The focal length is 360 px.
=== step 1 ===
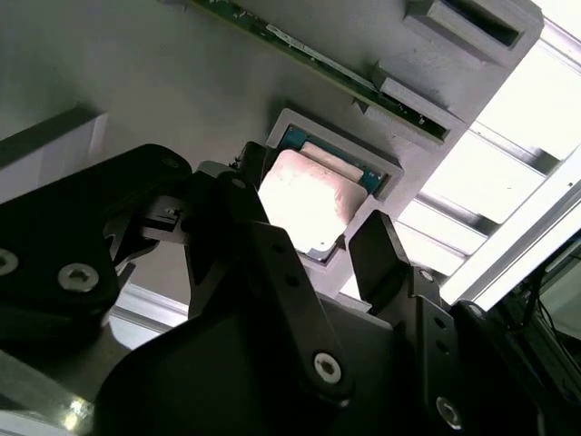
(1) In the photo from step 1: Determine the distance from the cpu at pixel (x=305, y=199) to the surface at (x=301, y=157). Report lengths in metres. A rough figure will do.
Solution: 0.02 m
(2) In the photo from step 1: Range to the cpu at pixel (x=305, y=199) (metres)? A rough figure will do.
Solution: 0.16 m
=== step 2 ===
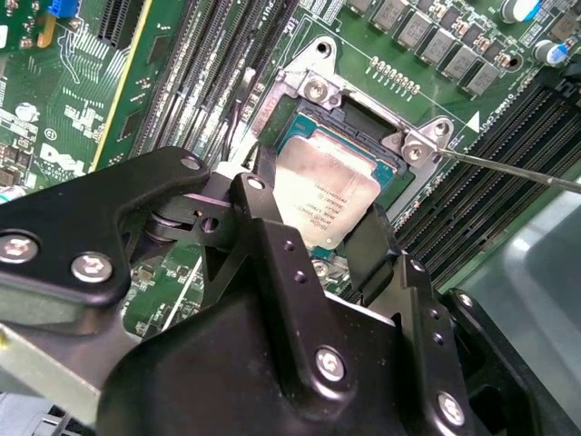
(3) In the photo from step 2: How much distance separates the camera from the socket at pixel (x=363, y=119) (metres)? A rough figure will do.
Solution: 0.14 m
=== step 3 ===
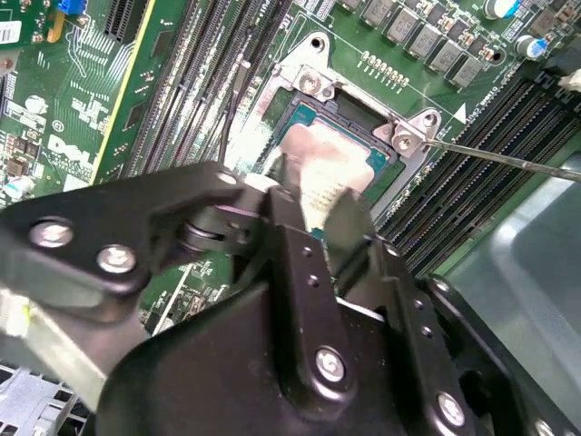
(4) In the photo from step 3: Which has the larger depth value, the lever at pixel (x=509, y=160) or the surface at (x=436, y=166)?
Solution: the surface at (x=436, y=166)
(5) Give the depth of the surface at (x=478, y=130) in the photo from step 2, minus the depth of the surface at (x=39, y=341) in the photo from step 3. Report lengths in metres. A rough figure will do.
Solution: 0.08 m
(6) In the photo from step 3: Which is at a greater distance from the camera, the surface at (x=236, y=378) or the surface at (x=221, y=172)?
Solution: the surface at (x=221, y=172)
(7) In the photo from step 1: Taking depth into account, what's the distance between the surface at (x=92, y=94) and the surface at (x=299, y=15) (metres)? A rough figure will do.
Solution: 0.09 m
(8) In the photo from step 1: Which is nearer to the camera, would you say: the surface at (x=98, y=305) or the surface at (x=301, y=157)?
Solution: the surface at (x=98, y=305)
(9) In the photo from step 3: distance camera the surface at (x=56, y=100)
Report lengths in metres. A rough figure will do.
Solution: 0.15 m
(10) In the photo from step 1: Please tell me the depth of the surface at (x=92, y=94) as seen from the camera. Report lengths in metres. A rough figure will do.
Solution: 0.15 m
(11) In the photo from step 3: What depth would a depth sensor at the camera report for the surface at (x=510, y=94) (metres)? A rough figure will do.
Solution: 0.14 m
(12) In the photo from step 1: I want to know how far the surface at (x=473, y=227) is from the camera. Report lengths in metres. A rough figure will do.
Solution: 0.19 m
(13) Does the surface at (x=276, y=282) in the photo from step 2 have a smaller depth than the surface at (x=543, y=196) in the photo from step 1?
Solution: yes
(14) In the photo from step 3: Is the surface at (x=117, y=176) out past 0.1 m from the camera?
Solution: yes
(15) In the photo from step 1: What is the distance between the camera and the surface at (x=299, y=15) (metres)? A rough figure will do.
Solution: 0.13 m
